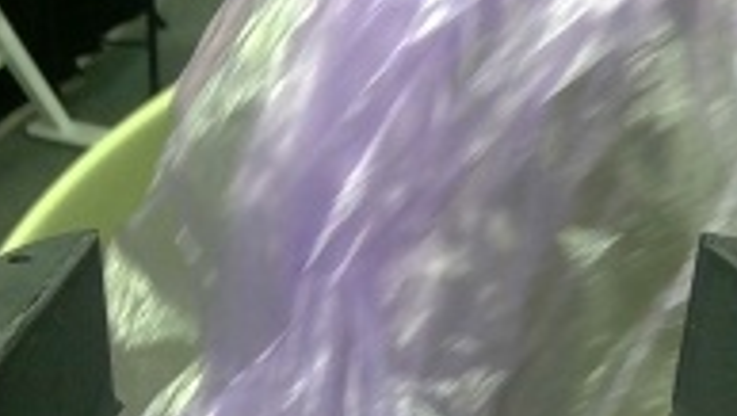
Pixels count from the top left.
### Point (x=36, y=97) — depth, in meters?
2.011

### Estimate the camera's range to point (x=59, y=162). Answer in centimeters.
202.1

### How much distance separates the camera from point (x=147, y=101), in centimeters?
208.3

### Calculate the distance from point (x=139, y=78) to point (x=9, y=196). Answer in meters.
0.458

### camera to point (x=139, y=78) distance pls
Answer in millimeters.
2175

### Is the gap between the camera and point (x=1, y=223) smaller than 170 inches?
yes

